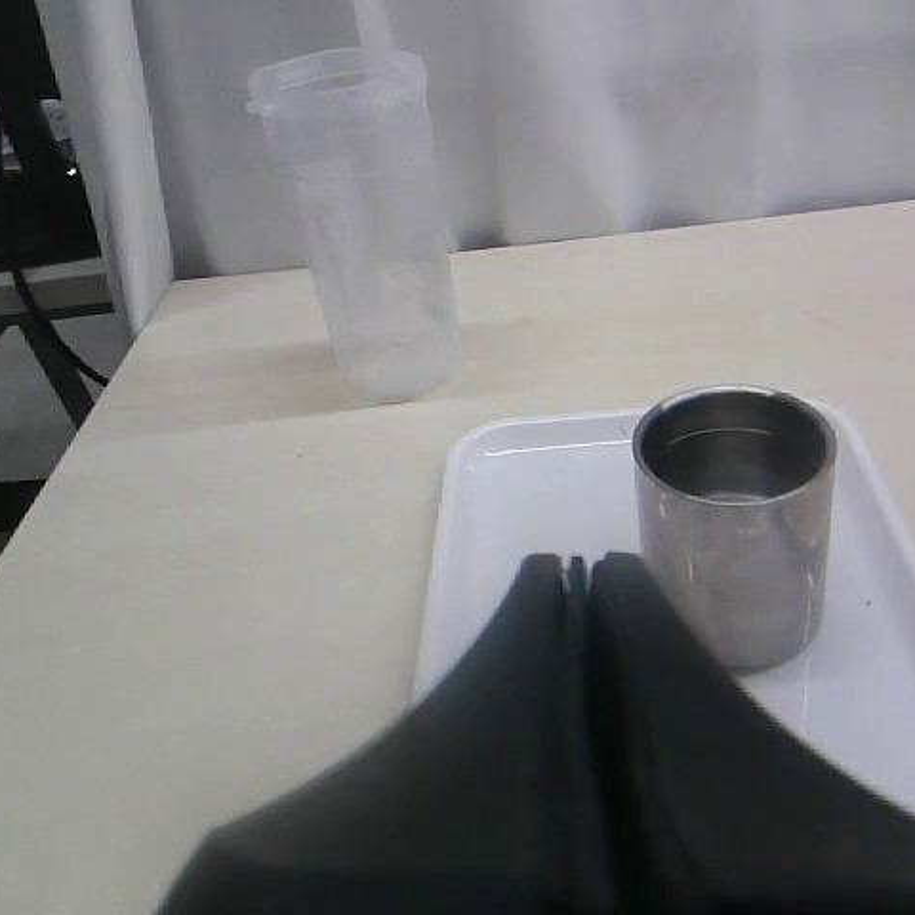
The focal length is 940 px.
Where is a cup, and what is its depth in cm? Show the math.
Position in the image: (736, 462)
Edges: (734, 386), (734, 668)
Size in pixels = 668 − 386 = 282 px
Physical size ≈ 10.4 cm
Distance = focal length × physical size / size in pixels = 940 × 10.4 / 282 = 34.7 cm
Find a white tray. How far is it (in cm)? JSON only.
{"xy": [885, 694], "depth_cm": 32.3}
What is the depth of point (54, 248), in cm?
72.9
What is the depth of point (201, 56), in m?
0.586
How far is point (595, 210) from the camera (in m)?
0.673
